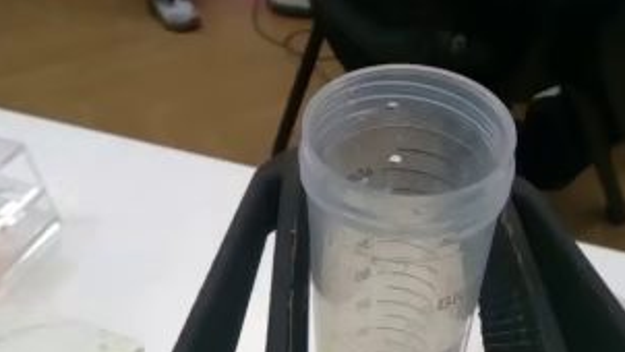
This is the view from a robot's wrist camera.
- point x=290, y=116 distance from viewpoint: 1.50 metres
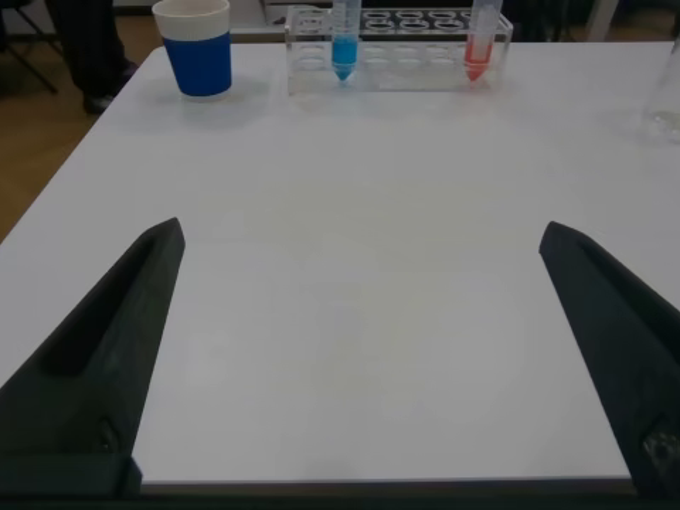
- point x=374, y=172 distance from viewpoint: 0.40 metres
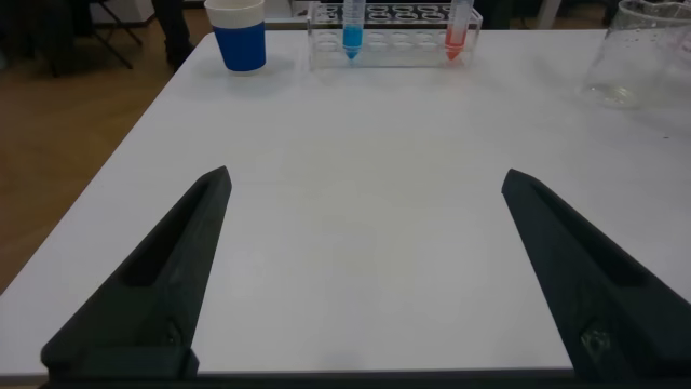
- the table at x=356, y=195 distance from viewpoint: 0.32 metres
